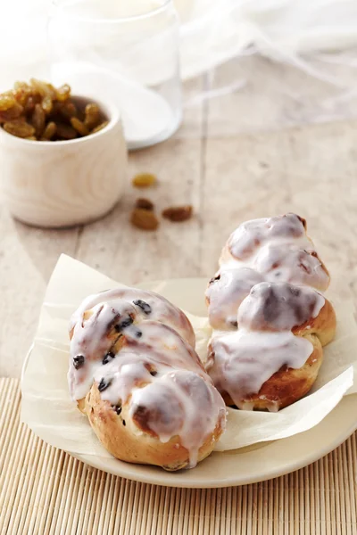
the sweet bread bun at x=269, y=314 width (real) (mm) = 70
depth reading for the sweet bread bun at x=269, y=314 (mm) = 625
